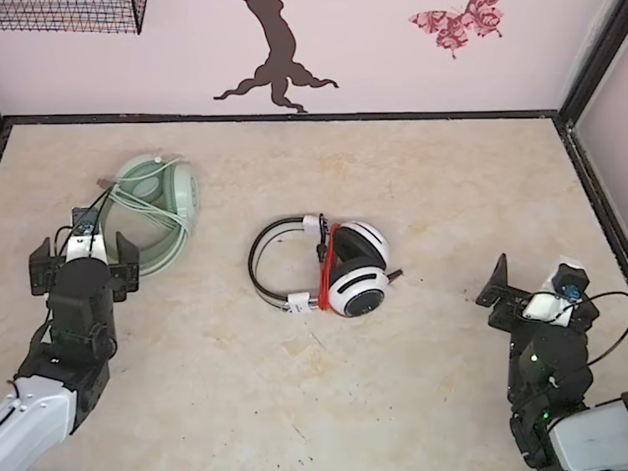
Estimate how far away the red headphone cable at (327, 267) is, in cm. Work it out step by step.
Actual span ≈ 12.9 cm
Edges: (323, 309), (331, 225)
Span in pixels = √((331 - 323)² + (309 - 225)²) = 84 px
Focal length ≈ 610 px
Distance = focal length · actual span / span in pixels = 610 · 12.9 / 84 = 93.7 cm
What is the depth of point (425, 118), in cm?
125.9
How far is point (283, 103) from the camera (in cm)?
125.0
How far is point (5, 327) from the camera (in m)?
0.951
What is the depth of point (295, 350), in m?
0.925
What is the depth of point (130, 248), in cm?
79.9
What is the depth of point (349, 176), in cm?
114.2
